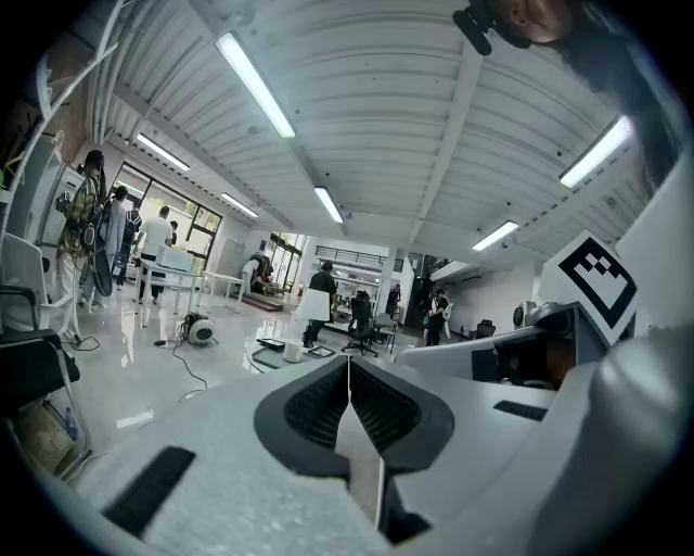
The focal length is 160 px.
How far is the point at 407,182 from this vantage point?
2.27 meters

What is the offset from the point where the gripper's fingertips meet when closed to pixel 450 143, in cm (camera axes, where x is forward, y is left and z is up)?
(111.9, -105.0, 141.2)

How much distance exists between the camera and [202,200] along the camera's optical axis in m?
3.50

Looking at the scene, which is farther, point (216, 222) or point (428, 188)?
point (216, 222)

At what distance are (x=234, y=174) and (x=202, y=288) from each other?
2494 mm

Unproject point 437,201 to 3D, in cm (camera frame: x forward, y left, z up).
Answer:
(247.1, -156.5, 130.5)

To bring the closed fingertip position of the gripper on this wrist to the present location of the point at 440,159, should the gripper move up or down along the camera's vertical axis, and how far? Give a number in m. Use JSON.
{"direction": "up", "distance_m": 1.444}

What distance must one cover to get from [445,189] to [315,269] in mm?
3713

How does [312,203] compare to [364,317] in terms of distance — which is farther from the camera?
[312,203]

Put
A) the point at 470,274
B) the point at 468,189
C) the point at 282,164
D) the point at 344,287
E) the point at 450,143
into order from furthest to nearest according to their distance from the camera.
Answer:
the point at 470,274
the point at 344,287
the point at 282,164
the point at 468,189
the point at 450,143

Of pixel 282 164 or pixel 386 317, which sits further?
pixel 386 317

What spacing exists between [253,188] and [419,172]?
345.1 cm

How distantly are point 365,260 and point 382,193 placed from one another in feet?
6.96

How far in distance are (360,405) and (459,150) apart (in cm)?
241.7

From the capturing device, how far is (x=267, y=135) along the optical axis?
67.78 inches

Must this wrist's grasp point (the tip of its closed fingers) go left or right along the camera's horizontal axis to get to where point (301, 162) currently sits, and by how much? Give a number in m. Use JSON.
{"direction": "left", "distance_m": 0.654}

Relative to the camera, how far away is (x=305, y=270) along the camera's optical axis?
4734mm

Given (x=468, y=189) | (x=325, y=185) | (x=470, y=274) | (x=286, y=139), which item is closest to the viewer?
(x=286, y=139)

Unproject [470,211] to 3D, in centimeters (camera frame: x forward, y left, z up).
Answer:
(241.7, -220.9, 118.1)

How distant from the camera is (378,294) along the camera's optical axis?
4141mm

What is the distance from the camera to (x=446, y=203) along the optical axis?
2.45m

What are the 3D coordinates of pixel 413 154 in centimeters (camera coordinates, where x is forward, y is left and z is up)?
(170.4, -84.5, 154.5)

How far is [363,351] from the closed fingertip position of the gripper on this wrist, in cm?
306.3

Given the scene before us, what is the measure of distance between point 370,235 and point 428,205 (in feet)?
7.51

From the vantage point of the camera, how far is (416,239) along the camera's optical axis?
4151 mm

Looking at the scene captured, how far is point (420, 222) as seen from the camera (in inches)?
120.18

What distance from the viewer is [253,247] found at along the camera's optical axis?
517.7 cm
